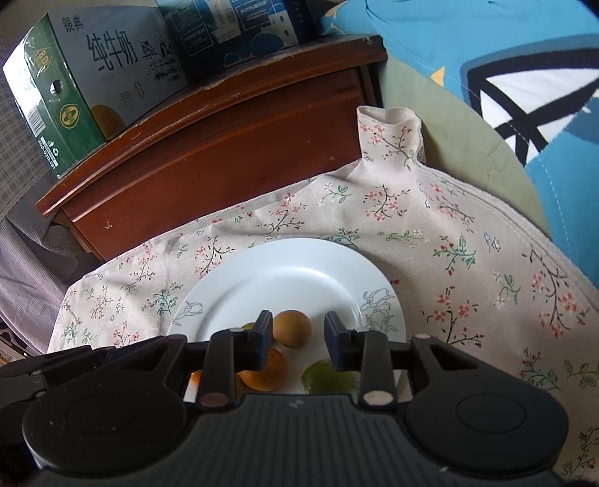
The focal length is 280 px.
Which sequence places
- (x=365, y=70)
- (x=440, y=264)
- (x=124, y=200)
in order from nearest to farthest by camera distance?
(x=440, y=264)
(x=365, y=70)
(x=124, y=200)

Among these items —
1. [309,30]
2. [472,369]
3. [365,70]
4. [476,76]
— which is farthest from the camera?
[309,30]

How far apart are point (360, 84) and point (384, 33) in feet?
0.233

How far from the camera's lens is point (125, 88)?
269 mm

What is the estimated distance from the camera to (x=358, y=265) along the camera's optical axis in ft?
0.741

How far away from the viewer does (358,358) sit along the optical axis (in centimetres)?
9.5

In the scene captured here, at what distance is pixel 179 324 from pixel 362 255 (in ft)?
0.584

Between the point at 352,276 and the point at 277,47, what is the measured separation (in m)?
0.389

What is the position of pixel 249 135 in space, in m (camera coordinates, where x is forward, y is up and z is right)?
(0.283, 0.127, -0.051)

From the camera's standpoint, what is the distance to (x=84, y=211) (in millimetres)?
302

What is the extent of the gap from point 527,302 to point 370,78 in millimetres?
270

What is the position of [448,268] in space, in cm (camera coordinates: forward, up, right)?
(20.9, -1.4, 12.8)

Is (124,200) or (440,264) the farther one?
(124,200)

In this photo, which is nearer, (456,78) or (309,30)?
(456,78)

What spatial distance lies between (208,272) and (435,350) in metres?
0.263

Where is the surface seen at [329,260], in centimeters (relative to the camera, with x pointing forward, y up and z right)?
(24.2, -0.7, 2.9)

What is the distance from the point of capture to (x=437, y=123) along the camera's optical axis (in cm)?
18.7

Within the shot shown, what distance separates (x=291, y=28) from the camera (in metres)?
0.334

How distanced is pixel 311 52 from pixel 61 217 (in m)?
0.597

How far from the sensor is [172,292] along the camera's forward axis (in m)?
0.290

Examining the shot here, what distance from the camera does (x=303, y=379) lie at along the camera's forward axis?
16.2 centimetres

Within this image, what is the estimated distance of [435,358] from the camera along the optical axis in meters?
0.070
